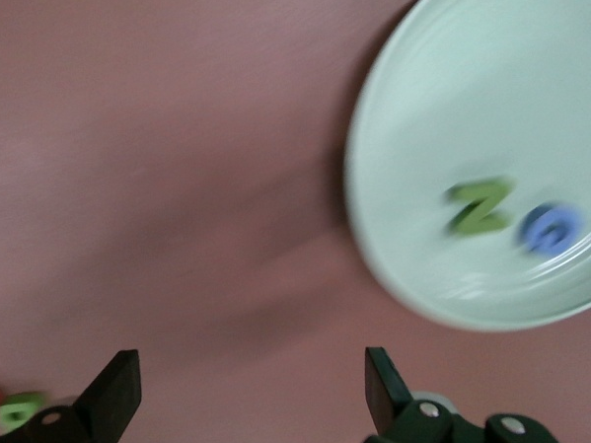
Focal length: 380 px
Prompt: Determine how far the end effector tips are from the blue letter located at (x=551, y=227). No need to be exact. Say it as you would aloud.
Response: one hundred eighty-six millimetres

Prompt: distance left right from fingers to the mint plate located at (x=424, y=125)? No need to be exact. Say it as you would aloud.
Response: eighty-nine millimetres right

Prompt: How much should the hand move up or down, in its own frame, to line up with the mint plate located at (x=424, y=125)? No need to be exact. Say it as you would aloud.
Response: one hundred three millimetres up

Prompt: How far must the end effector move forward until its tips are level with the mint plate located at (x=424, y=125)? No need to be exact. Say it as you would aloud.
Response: forty-eight millimetres

